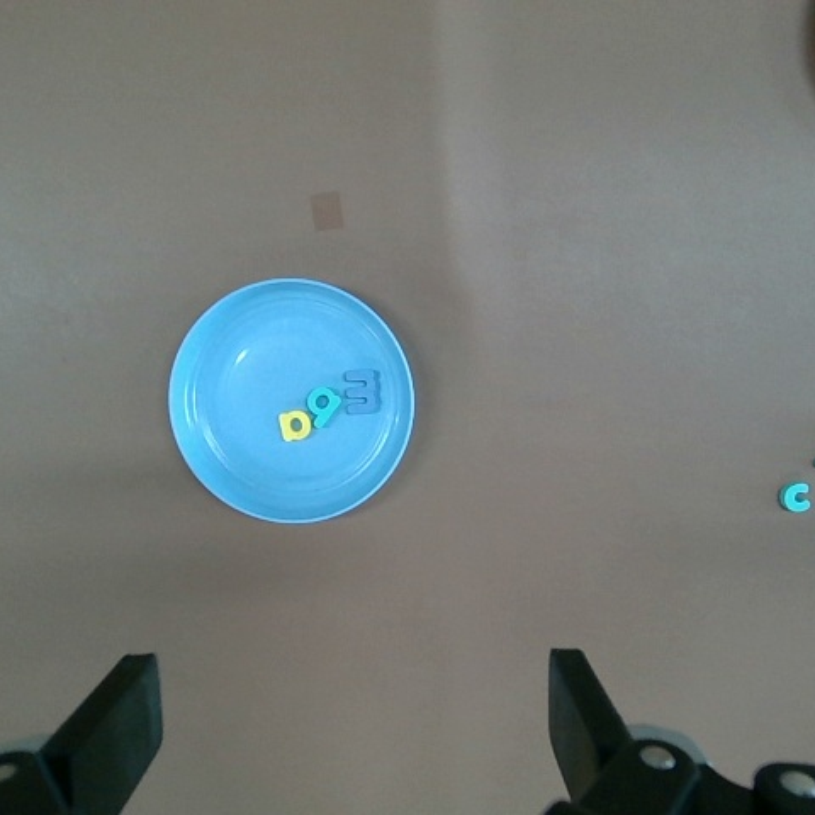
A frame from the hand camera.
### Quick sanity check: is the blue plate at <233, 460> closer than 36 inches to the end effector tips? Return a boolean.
true

